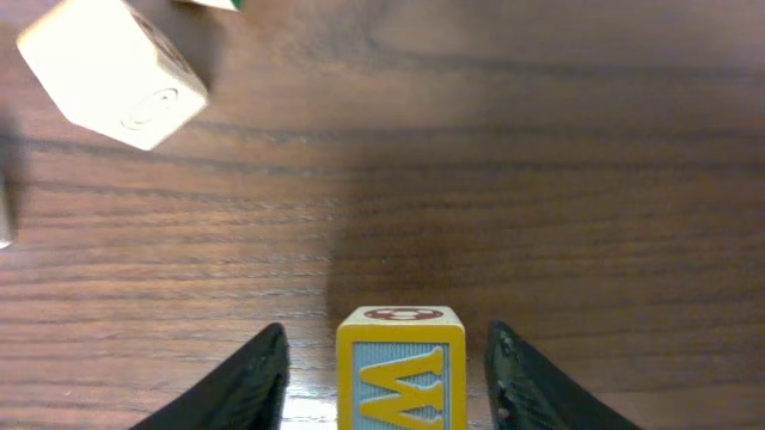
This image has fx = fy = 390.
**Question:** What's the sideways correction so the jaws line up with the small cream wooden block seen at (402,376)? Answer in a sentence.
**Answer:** My estimate is 0.2 inches right.

